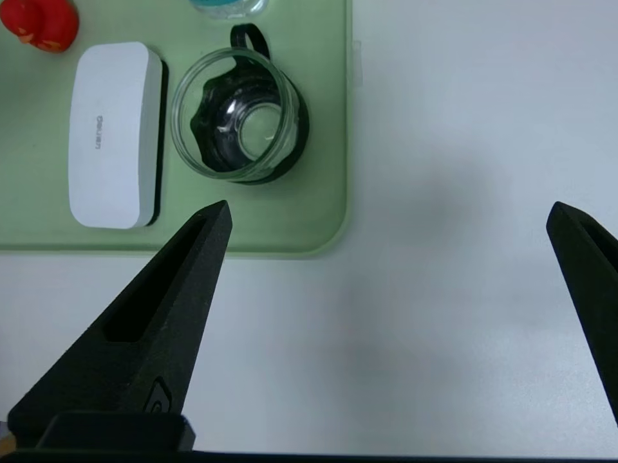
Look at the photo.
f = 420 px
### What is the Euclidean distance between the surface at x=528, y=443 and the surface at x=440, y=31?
254 millimetres

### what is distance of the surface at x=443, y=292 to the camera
248 millimetres

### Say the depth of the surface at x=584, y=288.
93 millimetres

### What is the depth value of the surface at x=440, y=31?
252 millimetres

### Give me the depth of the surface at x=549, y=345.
226 millimetres

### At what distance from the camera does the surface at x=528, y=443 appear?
229 millimetres

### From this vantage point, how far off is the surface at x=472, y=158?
244 millimetres

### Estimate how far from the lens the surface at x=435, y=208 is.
251 millimetres

